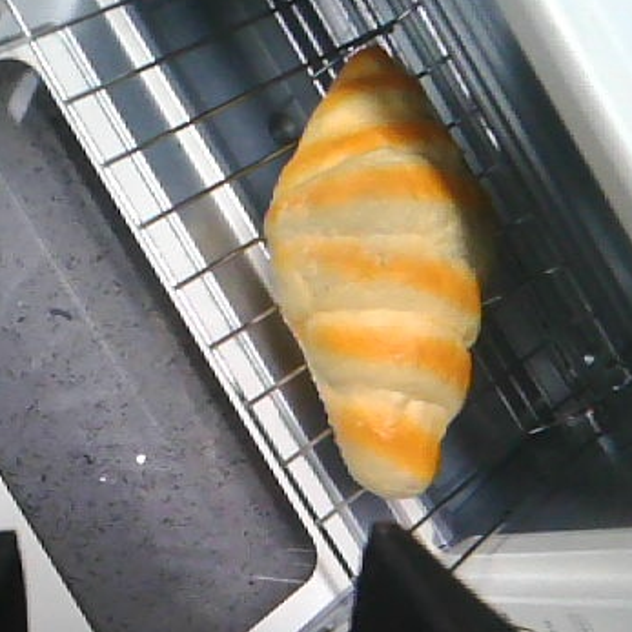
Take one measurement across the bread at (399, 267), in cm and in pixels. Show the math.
Actual size ~ 7.0 cm
Edge pixels: (285, 316), (486, 231)
Size in pixels = sqrt((486 - 285)**2 + (316 - 231)**2) = 218 px
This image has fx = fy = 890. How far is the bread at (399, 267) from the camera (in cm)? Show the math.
Distance = focal length * actual size / size in pixels = 890 * 7.0 / 218 = 28.6 cm
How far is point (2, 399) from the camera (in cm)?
33.5
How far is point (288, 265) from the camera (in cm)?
29.2
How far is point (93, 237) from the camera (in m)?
0.366
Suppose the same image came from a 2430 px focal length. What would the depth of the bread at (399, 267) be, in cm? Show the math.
Distance = focal length * actual size / size in pixels = 2430 * 7.0 / 218 = 78.0 cm
